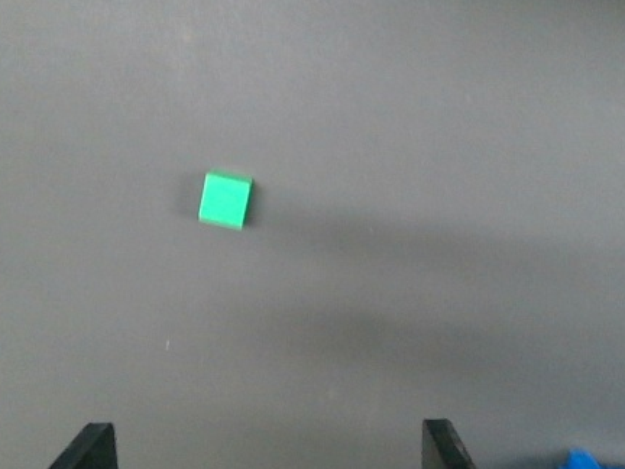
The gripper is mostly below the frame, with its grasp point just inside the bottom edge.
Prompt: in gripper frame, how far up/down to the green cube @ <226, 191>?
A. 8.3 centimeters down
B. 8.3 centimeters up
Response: B

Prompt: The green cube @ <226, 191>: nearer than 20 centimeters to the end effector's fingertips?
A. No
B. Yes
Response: A

